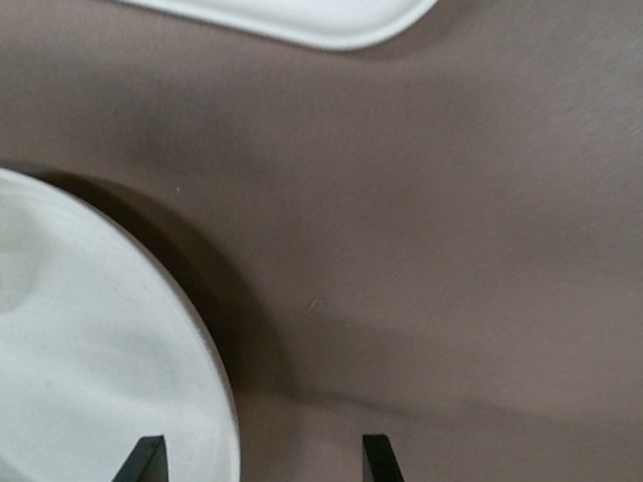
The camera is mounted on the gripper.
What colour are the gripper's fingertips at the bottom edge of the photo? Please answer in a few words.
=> Black or very dark
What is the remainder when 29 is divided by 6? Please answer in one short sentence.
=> The remainder is 5.
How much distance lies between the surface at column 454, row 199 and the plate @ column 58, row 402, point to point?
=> 187 mm
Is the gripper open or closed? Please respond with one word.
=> Open
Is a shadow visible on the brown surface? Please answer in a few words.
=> Yes, a shadow is visible.
